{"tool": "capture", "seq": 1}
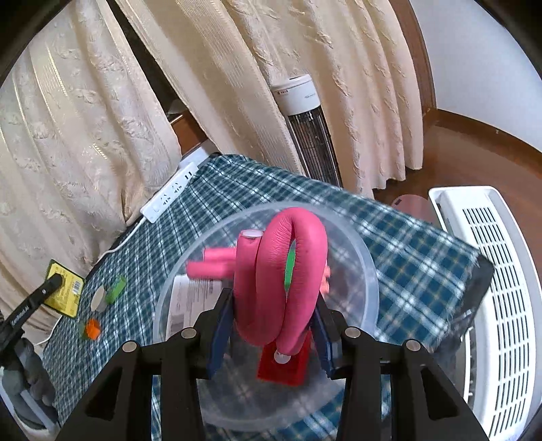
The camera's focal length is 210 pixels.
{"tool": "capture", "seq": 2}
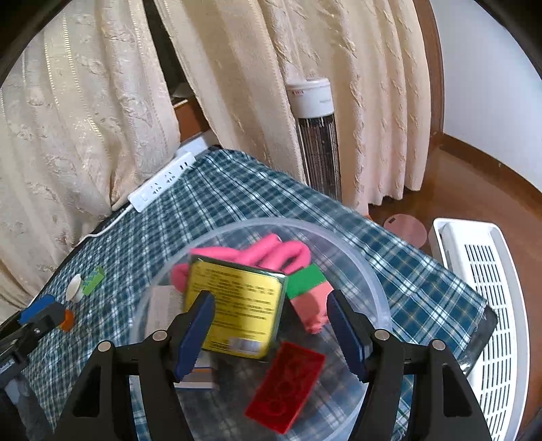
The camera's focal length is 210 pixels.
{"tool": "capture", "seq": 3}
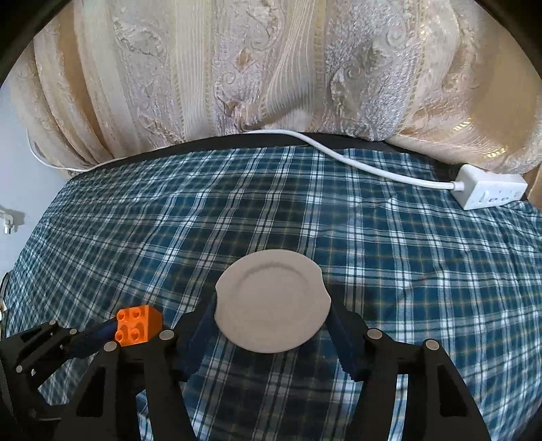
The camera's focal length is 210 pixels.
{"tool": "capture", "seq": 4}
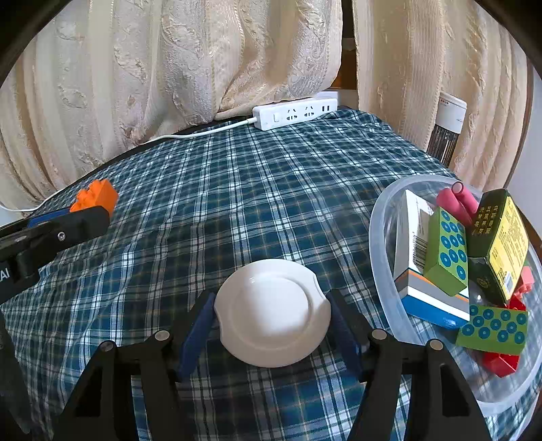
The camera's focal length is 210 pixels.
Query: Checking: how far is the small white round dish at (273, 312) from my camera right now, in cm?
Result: approximately 11 centimeters
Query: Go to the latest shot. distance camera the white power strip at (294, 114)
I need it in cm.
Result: approximately 34 centimeters
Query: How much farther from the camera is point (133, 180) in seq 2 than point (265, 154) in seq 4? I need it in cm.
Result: 10 centimeters
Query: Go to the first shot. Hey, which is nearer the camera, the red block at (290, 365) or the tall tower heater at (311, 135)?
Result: the red block
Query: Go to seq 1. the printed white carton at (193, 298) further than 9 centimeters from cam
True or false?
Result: true
